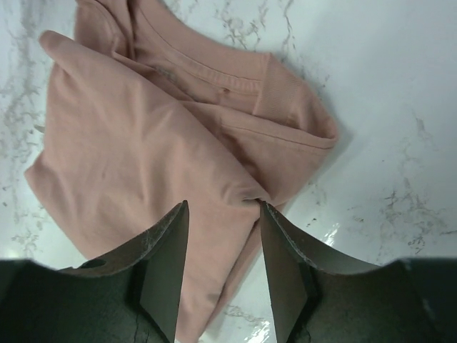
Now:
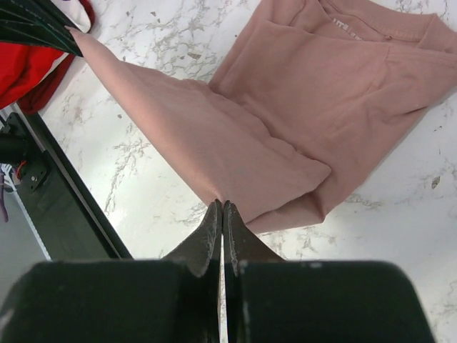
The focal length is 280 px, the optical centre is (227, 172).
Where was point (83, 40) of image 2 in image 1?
out of view
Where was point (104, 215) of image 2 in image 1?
hidden
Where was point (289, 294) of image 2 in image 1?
on the gripper
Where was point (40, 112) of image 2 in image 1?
out of view
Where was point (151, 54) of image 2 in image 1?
[4, 129]
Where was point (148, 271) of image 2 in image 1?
on the gripper
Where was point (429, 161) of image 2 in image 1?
hidden
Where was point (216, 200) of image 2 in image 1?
moved
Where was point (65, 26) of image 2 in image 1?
moved
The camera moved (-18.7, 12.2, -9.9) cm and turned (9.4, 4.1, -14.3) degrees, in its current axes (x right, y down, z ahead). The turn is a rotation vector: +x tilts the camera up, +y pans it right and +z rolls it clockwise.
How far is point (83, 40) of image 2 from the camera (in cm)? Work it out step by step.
Match in image 1: out of view, so can't triangulate
Depth by eye ≈ 22.5 cm
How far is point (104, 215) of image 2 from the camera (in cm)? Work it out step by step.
Match in image 1: hidden, so can't triangulate
Depth by eye ≈ 47.7 cm
